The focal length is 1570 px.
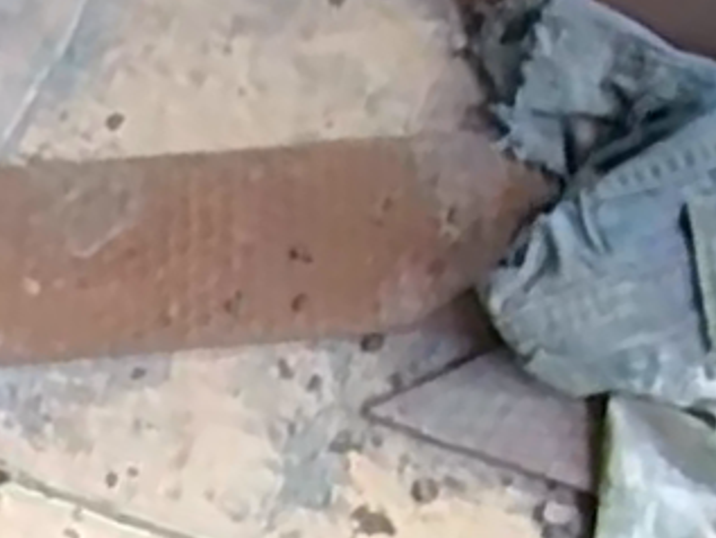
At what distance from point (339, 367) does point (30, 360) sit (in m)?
0.133

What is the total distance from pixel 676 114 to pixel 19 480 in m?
0.318

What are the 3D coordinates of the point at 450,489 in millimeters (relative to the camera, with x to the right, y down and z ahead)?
(38, 92, 650)

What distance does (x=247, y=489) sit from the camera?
2.164ft

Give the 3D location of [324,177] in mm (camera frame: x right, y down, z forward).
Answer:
(-15, -41, 707)

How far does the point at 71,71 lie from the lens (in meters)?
0.769

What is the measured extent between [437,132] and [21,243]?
19.1cm

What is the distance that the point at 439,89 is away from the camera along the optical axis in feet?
2.414

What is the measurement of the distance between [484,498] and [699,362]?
0.109 meters

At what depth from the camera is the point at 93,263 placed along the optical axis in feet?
2.309

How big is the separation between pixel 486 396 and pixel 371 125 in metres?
0.153

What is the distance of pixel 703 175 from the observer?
62.0 centimetres

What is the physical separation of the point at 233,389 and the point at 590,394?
0.516 ft

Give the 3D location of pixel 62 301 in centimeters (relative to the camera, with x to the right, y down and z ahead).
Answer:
(-12.8, 1.4, 70.2)

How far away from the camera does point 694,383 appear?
1.990 ft

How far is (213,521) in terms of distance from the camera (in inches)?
25.82

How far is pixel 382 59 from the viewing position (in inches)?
29.42

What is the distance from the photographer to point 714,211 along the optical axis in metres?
0.612
